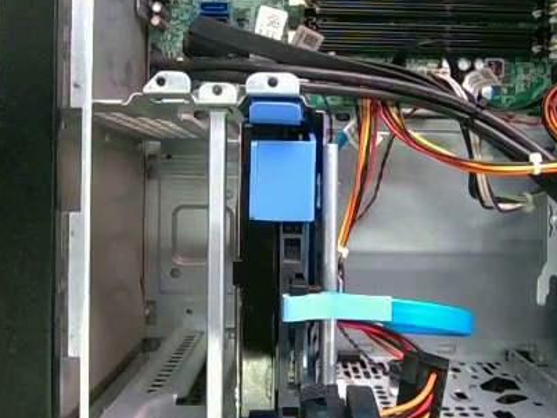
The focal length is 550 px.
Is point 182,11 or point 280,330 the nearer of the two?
point 280,330

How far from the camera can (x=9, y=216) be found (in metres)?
0.165

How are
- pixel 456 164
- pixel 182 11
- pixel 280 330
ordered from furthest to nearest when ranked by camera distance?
pixel 182 11 > pixel 456 164 > pixel 280 330

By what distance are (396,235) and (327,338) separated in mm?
158

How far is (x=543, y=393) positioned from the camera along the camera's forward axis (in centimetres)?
27.3

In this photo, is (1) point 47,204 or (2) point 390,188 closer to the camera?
(1) point 47,204

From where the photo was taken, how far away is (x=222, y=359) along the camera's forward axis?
0.186 metres

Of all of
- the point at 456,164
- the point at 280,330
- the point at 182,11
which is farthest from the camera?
the point at 182,11

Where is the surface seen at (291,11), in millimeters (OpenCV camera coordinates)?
(8, -116, 318)

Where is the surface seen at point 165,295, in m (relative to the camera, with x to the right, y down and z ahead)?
(-0.068, 0.052, 0.338)

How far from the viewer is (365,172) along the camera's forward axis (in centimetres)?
26.8

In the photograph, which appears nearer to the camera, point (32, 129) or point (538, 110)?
point (32, 129)

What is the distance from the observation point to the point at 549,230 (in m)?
0.276

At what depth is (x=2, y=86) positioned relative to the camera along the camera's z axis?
164 millimetres

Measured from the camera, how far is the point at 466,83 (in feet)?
0.993

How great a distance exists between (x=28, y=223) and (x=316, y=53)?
14.4 cm

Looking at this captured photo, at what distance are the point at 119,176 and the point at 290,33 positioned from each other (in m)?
0.119

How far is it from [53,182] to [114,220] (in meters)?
0.112

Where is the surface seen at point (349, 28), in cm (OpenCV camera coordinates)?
(4.1, -10.5, 31.1)

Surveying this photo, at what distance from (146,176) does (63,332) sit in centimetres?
17.4

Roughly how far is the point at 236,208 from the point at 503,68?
0.213 m

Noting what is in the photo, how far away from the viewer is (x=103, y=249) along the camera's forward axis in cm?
25.7

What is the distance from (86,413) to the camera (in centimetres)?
17.4
